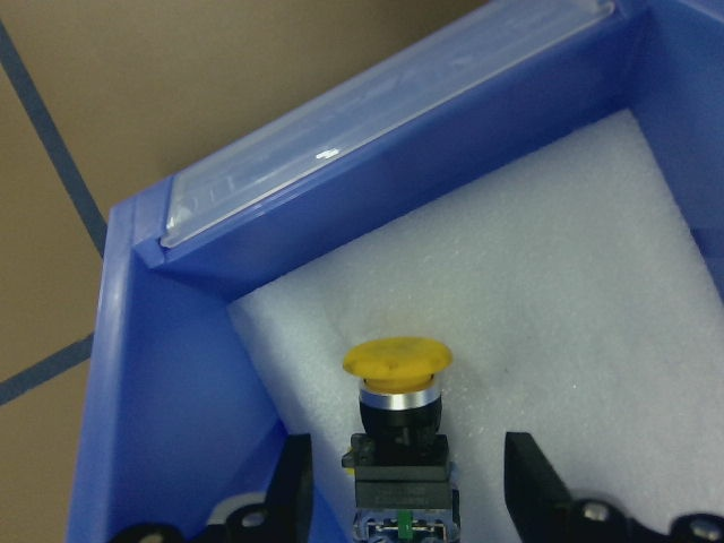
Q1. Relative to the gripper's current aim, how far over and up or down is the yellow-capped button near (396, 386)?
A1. left by 0.001 m, then up by 0.015 m

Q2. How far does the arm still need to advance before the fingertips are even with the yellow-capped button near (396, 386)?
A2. 0.027 m

